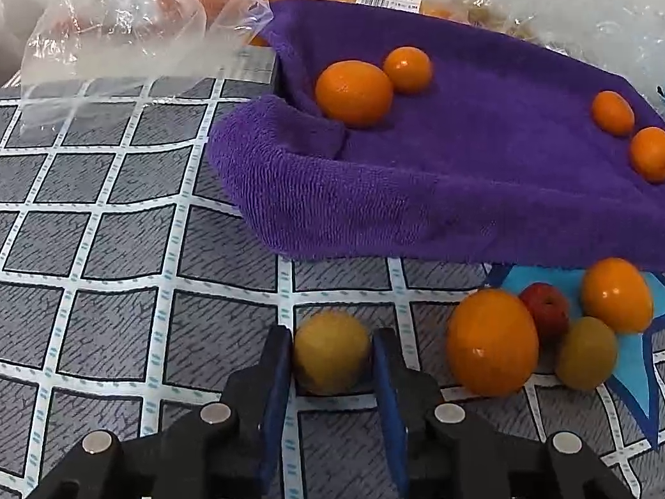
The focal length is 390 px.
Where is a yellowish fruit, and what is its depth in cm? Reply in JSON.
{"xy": [332, 351], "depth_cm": 10.6}
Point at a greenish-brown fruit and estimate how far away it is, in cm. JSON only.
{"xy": [586, 354], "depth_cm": 11.4}
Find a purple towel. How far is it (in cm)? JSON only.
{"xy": [465, 180], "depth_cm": 13.2}
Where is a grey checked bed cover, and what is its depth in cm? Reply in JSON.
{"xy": [50, 255], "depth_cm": 13.0}
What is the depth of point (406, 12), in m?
0.26
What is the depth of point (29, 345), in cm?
10.5
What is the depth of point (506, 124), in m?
0.23
